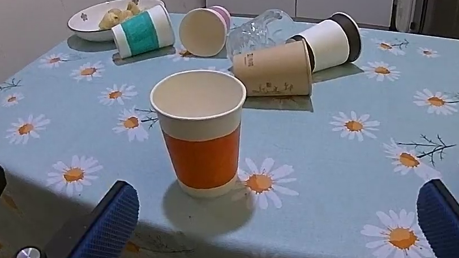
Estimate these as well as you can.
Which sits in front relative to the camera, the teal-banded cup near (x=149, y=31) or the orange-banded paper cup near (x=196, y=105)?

the orange-banded paper cup

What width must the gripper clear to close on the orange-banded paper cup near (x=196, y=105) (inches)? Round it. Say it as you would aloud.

two inches

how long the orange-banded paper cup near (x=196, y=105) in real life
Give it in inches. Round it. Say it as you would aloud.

four inches

